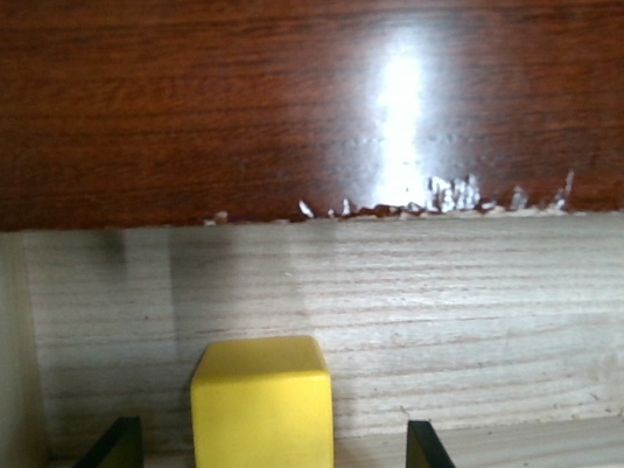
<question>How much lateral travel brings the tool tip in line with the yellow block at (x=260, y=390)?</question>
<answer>About 0.6 centimeters to the left, I think.</answer>
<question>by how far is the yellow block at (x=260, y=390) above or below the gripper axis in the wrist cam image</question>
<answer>1.7 centimeters up relative to the gripper axis.</answer>
